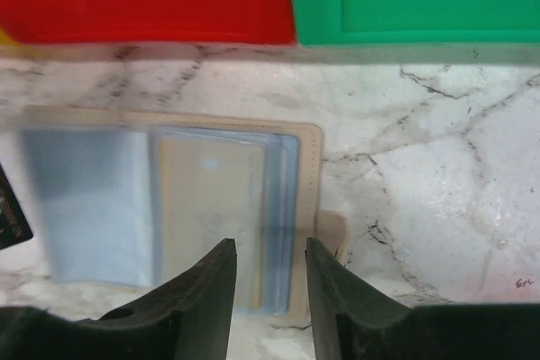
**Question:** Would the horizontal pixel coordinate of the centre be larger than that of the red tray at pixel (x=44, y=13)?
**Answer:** yes

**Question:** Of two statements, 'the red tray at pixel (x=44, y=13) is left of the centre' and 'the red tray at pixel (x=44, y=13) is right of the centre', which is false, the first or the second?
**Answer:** the second

